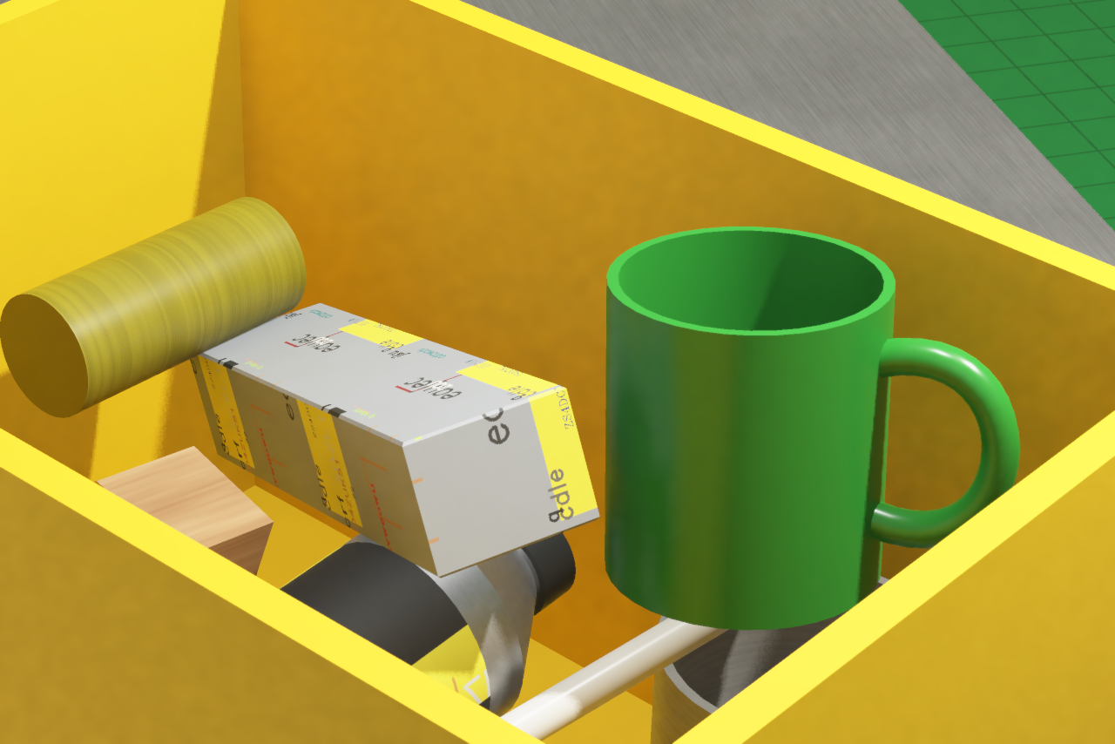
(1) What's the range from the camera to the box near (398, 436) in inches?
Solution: 28.9 inches or so.
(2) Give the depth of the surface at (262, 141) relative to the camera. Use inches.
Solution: 38.5 inches or so.
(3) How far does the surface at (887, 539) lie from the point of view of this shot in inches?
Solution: 30.5 inches.
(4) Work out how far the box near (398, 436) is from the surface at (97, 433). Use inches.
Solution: I get 10.9 inches.
